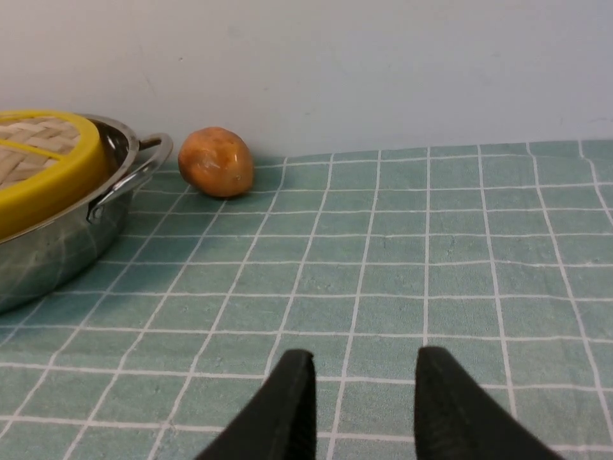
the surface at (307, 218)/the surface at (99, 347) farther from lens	The surface at (307, 218)
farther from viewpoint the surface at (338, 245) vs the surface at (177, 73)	The surface at (177, 73)
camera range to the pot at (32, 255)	38.0 cm
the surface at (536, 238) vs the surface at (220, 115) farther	The surface at (220, 115)
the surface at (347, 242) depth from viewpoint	43.6 cm
